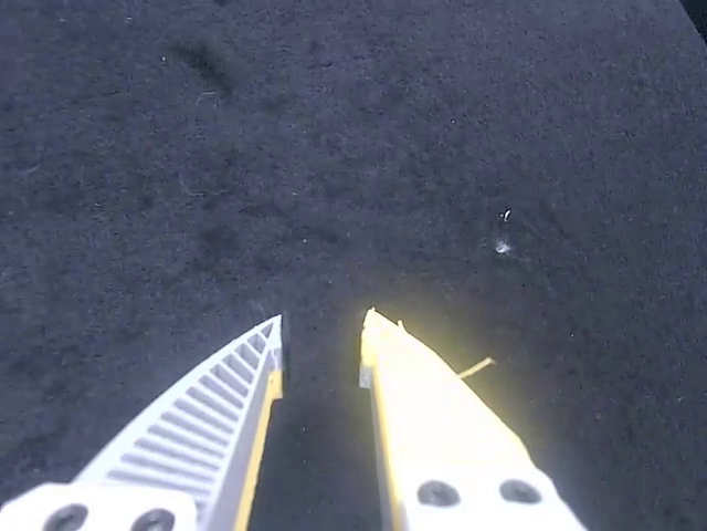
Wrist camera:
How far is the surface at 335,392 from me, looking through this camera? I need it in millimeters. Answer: Close to 185 mm.
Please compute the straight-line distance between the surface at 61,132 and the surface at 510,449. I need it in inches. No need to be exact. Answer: Around 7 in, point to point.
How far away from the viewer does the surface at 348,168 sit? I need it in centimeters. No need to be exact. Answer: Looks like 22 cm.
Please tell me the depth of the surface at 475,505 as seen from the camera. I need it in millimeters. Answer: The camera is 77 mm from the surface at 475,505.
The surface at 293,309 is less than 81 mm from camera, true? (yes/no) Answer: no
